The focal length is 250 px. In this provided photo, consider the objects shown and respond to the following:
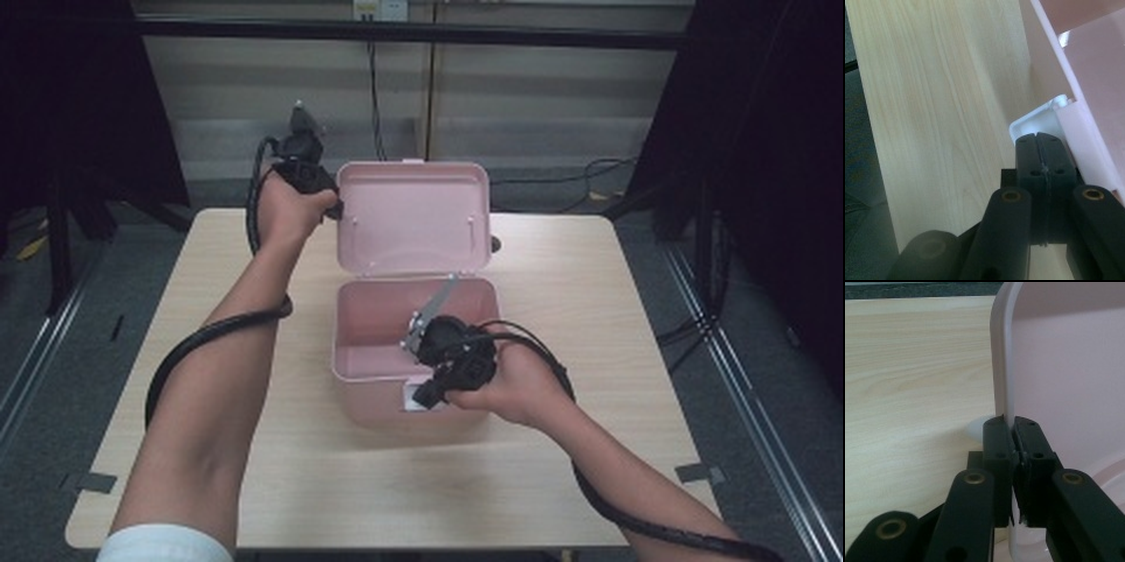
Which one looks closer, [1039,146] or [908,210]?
[1039,146]

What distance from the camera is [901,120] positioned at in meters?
0.24

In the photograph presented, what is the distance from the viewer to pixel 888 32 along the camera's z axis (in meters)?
0.26

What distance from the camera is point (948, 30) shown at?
0.790 ft

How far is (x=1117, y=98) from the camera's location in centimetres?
19.6

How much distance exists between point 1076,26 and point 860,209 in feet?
1.13

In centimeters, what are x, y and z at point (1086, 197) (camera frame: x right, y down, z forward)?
(2.8, 1.6, 6.7)

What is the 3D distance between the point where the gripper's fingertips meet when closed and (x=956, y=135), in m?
0.13

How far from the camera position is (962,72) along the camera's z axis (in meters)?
0.23

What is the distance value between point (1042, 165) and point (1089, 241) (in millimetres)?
31

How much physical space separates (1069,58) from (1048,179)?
0.529 feet

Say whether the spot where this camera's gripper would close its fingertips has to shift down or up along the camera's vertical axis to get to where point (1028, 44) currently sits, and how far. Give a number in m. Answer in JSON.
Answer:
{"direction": "up", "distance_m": 0.082}

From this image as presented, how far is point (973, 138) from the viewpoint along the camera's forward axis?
22.4 cm

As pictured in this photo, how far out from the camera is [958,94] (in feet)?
0.76

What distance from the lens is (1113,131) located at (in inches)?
7.65

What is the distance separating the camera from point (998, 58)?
0.23m

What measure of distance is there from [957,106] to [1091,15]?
0.14 meters

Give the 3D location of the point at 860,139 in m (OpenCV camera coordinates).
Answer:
(-0.154, -0.001, 0.336)

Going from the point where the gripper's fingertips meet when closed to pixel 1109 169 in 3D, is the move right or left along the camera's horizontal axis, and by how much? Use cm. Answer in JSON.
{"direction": "right", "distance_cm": 1.9}

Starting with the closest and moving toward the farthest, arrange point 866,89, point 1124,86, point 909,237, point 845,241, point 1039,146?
point 1039,146, point 1124,86, point 909,237, point 866,89, point 845,241

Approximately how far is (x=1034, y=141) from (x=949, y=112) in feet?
0.47

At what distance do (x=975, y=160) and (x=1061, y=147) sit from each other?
136 millimetres

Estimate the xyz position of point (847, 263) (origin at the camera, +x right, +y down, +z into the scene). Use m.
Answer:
(-0.160, 0.145, 0.317)

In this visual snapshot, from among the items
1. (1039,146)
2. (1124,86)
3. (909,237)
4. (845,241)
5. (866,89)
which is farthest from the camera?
(845,241)

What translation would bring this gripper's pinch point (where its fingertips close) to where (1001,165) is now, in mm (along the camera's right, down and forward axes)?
(-7, 15, 105)

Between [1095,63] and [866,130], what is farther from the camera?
[866,130]

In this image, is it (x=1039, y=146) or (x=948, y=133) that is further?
(x=948, y=133)
